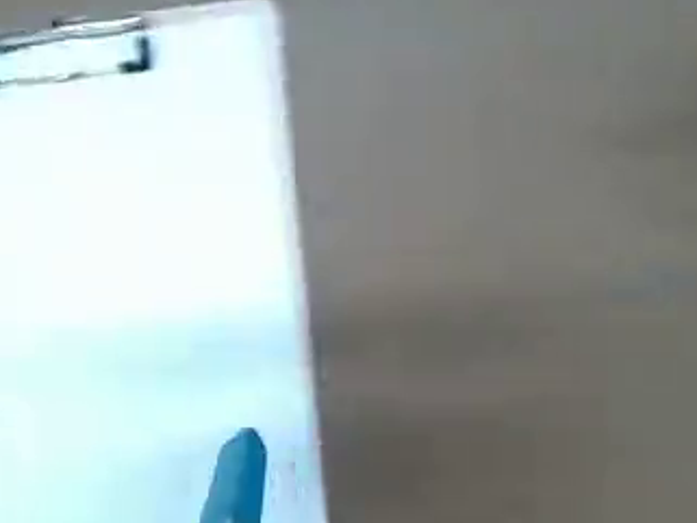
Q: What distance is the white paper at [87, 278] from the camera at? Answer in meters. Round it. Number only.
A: 0.43
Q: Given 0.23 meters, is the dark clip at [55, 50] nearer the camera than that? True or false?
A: False
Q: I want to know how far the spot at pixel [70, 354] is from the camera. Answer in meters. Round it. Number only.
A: 0.43
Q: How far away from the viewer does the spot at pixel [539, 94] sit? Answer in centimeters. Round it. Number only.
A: 44
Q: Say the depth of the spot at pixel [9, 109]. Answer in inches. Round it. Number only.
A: 16
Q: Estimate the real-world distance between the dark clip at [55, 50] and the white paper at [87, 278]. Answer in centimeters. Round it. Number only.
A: 11
